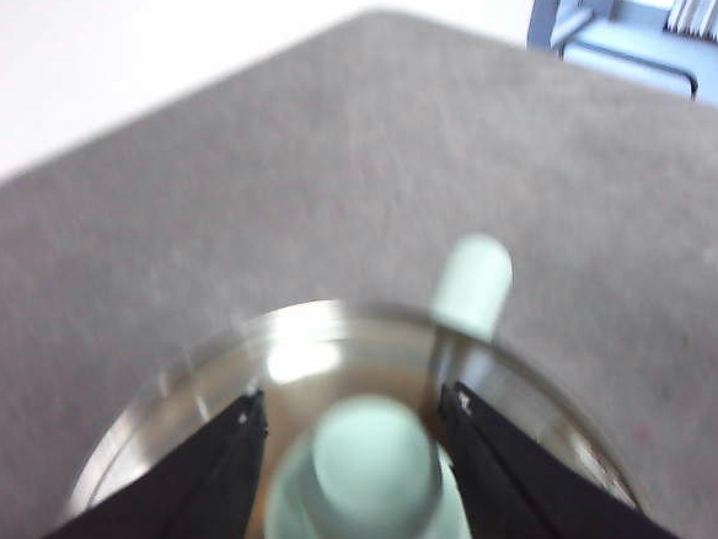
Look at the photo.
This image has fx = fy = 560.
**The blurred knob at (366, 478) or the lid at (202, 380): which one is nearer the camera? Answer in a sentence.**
In this photo, of the blurred knob at (366, 478) and the lid at (202, 380), the one closer to the camera is the blurred knob.

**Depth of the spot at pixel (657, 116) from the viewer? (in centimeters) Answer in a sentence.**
Seen from the camera, the spot at pixel (657, 116) lies at a depth of 61.4cm.

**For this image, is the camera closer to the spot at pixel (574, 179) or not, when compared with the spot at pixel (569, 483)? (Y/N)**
N

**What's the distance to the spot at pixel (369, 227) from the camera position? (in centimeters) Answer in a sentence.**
The camera sees the spot at pixel (369, 227) at a depth of 46.7cm.

